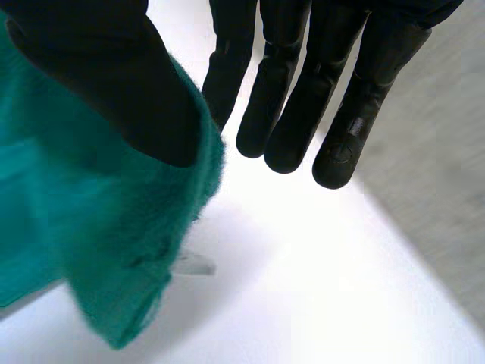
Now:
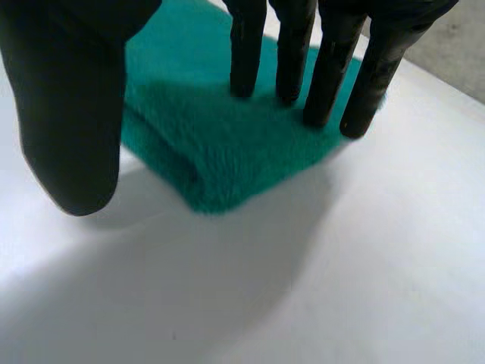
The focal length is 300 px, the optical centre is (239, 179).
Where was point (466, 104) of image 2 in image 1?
[357, 220]
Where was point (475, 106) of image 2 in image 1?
[364, 223]
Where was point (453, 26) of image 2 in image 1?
[368, 154]
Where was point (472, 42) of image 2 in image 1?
[378, 171]
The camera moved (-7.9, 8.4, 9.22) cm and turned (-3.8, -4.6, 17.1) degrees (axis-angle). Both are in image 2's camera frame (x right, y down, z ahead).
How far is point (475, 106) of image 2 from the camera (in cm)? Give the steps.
Match in image 1: (364, 223)
Lens distortion: small
With the camera's turn undone = (364, 223) rotated by (3.8, 4.6, -17.1) degrees = (397, 161)
Disparity in x = 397 − 475 = -78 px
Pixels from centre = 397 − 239 = 158 px
Depth = (focal length × move right − pixels from centre × move ahead) / disparity = (300 × (-7.9) − 158 × 9.22) / (-78) = (-2370 − 1456.76) / (-78) = -3826.76 / (-78) = 49.1 cm
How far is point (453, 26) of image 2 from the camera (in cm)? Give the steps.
Match in image 1: (368, 154)
Lens distortion: small
With the camera's turn undone = (368, 154) rotated by (3.8, 4.6, -17.1) degrees = (382, 90)
Disparity in x = 382 − 453 = -71 px
Pixels from centre = 382 − 239 = 143 px
Depth = (focal length × move right − pixels from centre × move ahead) / disparity = (300 × (-7.9) − 143 × 9.22) / (-71) = (-2370 − 1318.46) / (-71) = -3688.46 / (-71) = 52.0 cm
